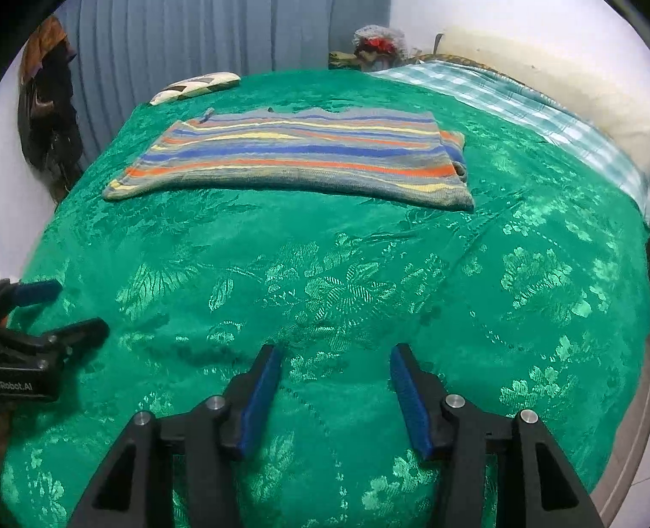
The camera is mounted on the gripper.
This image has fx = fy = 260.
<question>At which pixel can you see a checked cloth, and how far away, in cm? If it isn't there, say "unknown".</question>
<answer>column 521, row 107, 79.0 cm</answer>
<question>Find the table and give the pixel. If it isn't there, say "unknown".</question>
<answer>unknown</answer>
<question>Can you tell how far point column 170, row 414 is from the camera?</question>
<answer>about 7.6 cm</answer>
